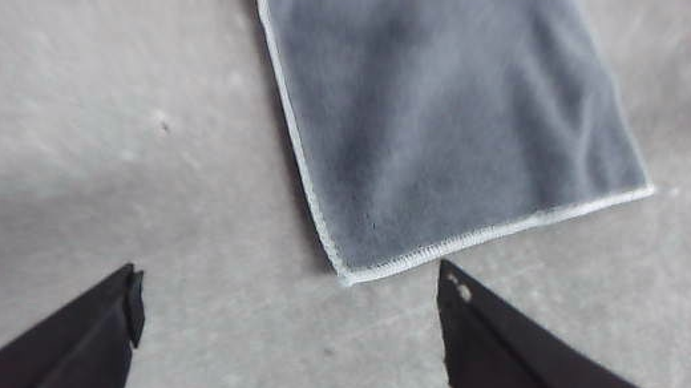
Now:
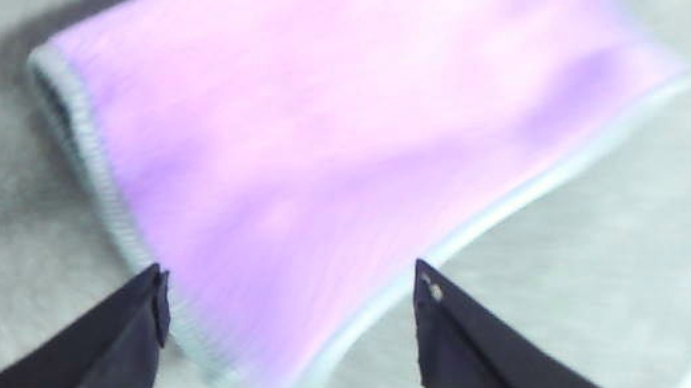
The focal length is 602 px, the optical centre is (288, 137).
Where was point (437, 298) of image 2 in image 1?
on the gripper
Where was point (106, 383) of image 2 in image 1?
on the gripper
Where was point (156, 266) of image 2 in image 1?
on the gripper
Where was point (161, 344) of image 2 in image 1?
on the gripper
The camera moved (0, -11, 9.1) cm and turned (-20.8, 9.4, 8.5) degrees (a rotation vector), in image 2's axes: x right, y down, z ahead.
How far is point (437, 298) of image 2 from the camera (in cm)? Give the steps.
In image 1: it moves with the camera, so can't triangulate
Estimated depth ≈ 11.0 cm
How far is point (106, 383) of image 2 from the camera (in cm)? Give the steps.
In image 1: it moves with the camera, so can't triangulate
Estimated depth ≈ 9.0 cm
